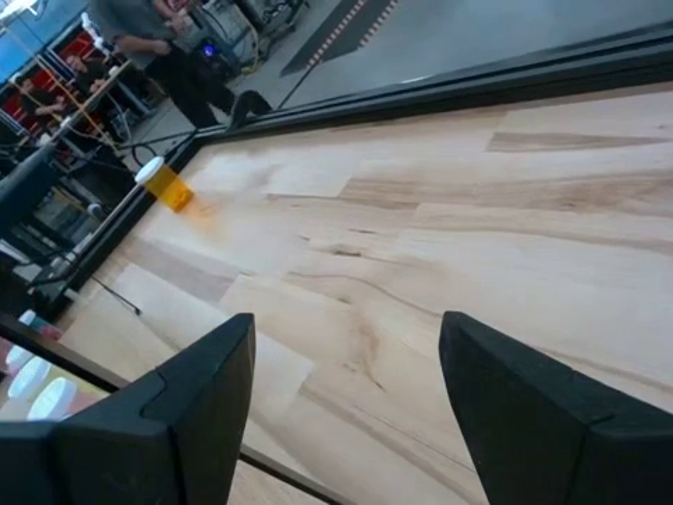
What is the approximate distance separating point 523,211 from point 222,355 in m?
0.225

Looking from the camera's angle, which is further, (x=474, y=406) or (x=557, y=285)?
(x=557, y=285)

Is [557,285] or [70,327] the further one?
[70,327]

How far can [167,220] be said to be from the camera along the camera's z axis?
615mm

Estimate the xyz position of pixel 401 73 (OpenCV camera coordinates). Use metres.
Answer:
(0.337, -0.940, 2.405)

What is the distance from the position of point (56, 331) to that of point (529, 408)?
67.4 centimetres

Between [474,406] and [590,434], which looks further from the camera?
[474,406]

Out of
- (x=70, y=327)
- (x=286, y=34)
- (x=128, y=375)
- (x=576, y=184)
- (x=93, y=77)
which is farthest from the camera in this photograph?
(x=286, y=34)

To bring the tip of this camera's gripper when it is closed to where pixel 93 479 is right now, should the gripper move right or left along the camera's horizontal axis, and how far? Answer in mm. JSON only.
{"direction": "left", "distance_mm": 25}

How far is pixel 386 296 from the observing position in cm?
28.0

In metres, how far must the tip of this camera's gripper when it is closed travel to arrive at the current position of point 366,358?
0.153

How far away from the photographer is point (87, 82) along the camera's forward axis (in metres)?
3.802

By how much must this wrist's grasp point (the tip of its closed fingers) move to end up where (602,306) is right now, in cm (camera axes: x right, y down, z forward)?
(11.1, 0.4, 9.2)

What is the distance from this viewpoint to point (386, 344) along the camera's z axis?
0.255 metres

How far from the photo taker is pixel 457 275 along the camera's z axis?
0.849 feet

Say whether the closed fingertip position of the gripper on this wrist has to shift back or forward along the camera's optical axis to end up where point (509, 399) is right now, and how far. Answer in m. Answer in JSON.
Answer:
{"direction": "back", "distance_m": 0.033}

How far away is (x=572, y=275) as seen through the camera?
21.9 centimetres

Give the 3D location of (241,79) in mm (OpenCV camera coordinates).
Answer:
(-888, -1611, 4149)

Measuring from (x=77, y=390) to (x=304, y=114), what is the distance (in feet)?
1.237

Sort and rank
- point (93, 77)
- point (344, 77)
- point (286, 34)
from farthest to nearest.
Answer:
1. point (286, 34)
2. point (93, 77)
3. point (344, 77)

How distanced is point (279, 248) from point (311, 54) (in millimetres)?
3411

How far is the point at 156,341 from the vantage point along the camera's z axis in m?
0.413

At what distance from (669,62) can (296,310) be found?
262 millimetres

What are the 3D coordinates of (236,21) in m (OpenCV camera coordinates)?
(-0.916, -2.093, 4.034)

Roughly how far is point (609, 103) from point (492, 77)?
0.277 feet

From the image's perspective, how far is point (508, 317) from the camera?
0.224 metres

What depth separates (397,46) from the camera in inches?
105.05
